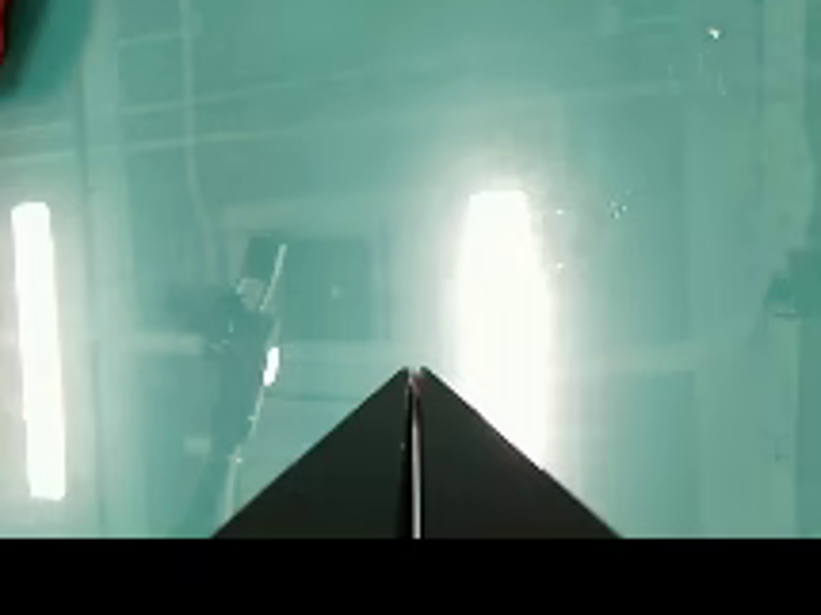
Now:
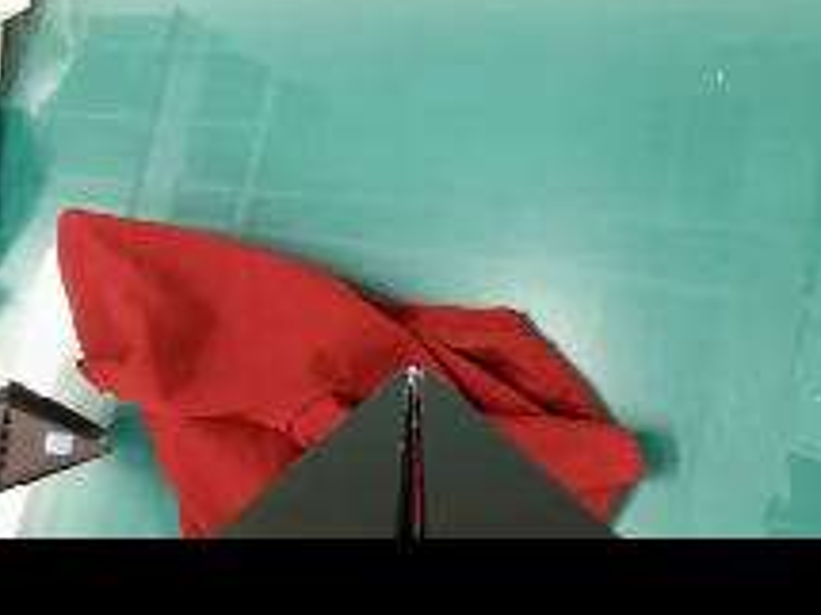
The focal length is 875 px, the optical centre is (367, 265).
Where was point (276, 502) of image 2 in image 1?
on the gripper
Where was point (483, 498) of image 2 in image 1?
on the gripper
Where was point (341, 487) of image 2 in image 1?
on the gripper
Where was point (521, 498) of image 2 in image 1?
on the gripper
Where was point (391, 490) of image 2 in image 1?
on the gripper
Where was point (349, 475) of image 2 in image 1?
on the gripper
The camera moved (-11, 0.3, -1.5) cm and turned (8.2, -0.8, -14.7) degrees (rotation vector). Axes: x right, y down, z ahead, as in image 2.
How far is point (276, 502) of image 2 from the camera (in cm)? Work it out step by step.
Match in image 1: it moves with the camera, so can't triangulate
Depth ≈ 11.2 cm
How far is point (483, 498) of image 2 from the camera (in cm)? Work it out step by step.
Match in image 1: it moves with the camera, so can't triangulate
Depth ≈ 11.6 cm
